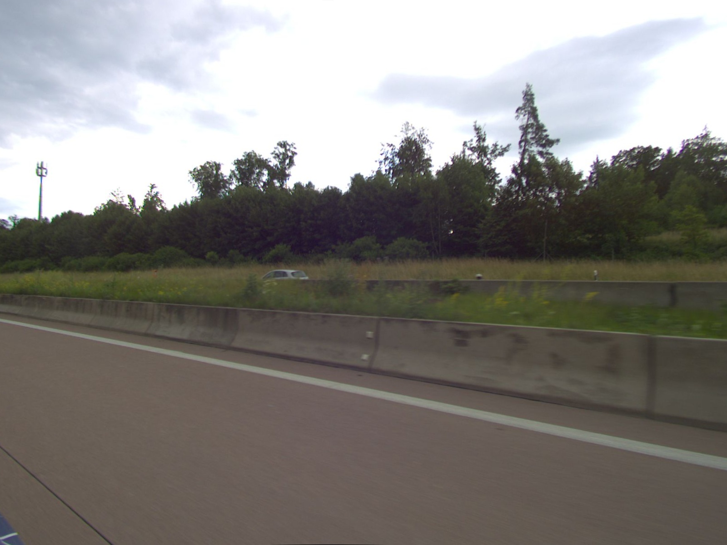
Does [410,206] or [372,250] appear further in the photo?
[410,206]

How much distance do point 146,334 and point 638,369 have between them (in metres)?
10.2

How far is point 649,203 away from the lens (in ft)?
129

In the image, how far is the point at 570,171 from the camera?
41144 millimetres

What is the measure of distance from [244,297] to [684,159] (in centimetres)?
8880

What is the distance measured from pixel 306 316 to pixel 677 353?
521cm

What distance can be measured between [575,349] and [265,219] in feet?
193

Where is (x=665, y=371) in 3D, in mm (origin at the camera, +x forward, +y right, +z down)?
(4863, 3062, 983)

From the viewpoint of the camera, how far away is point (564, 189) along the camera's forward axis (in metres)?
39.2

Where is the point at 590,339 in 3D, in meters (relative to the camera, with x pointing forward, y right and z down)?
(5.28, 2.53, 0.73)

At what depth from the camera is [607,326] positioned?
18.5 ft

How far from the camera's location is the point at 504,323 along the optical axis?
630cm

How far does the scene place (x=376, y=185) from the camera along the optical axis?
51552 mm

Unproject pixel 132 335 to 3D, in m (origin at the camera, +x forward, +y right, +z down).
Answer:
(11.27, -5.93, 1.58)

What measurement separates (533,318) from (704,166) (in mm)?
91098

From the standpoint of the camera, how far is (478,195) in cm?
4690

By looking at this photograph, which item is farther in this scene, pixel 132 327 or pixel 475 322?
pixel 132 327

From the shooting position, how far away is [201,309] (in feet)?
32.4

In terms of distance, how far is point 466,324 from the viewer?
6183mm

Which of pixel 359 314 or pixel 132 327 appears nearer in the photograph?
pixel 359 314

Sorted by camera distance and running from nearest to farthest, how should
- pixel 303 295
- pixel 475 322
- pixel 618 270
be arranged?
pixel 475 322 < pixel 303 295 < pixel 618 270

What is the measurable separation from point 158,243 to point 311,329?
77018mm

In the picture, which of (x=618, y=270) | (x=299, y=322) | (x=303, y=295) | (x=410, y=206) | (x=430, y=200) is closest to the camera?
(x=299, y=322)
